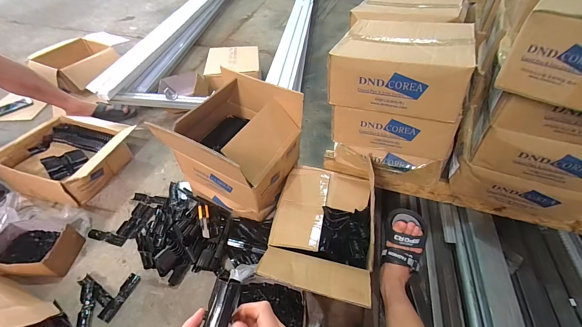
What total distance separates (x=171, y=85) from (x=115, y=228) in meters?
0.749

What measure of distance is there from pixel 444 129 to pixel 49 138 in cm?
142.1

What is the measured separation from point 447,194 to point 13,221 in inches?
54.74

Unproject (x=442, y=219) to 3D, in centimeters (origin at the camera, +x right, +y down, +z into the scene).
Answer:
(48.2, 17.8, 89.1)

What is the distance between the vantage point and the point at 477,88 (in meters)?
0.880

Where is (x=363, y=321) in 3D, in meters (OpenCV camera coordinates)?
(0.188, 0.409, 0.727)

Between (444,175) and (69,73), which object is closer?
(444,175)

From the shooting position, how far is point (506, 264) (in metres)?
0.781

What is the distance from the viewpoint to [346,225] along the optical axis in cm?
80.9

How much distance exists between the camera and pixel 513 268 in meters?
0.783

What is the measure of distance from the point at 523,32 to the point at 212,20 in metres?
2.111

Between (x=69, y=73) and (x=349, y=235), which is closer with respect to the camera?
(x=349, y=235)

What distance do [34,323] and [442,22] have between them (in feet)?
4.222

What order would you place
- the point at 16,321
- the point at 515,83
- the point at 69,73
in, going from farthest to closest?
the point at 69,73 → the point at 16,321 → the point at 515,83

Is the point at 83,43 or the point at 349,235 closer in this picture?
the point at 349,235

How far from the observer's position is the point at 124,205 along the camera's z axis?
3.346 ft

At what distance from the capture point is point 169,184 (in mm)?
1080

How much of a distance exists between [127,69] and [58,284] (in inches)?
35.55

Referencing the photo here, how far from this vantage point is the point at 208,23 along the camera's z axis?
6.818 ft

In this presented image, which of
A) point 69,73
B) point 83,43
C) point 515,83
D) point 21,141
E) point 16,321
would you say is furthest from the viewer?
point 83,43

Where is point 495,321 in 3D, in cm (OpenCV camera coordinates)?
(50.0, 38.6, 68.6)

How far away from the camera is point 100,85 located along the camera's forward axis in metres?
1.219

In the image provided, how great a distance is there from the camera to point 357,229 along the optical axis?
806 millimetres
